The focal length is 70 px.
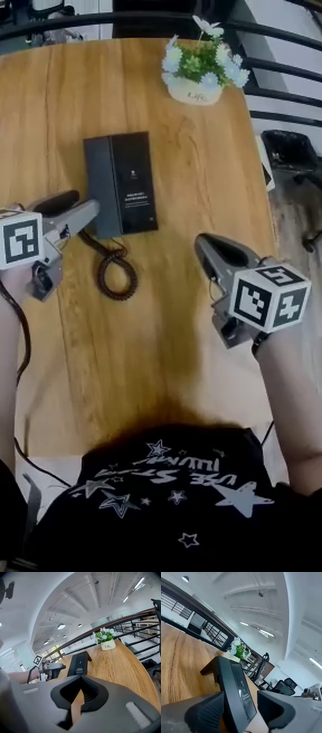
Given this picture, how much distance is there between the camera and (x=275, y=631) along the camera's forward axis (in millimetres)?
4086

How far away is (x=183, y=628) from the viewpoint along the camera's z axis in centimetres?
41.1

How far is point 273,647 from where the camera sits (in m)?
5.11

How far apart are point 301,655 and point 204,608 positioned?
5470 millimetres

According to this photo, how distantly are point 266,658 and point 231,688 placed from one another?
3.958 ft

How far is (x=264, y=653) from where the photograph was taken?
17.404 ft

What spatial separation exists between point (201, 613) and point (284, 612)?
1.61 m

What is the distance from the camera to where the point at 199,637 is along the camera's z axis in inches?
21.09

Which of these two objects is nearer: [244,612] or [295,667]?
[295,667]

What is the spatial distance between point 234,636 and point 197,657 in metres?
0.56

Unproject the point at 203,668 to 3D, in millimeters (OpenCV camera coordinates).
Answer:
(-122, 50, 193)

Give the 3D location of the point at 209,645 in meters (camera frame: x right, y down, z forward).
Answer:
(-0.266, -0.057, 0.519)

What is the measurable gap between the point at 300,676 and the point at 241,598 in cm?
618.5

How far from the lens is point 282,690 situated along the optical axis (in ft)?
4.25

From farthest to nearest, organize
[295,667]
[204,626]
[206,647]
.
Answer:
[204,626], [295,667], [206,647]

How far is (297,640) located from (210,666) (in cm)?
448.0

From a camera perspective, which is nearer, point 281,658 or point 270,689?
point 270,689

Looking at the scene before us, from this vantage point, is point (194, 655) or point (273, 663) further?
point (273, 663)

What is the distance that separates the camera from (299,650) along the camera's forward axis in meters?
3.51

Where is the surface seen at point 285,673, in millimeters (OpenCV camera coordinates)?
(2898, 1347, 3796)

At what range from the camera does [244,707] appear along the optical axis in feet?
0.47

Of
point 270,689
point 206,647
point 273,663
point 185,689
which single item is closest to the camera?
point 185,689

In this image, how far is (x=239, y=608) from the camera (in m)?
4.73
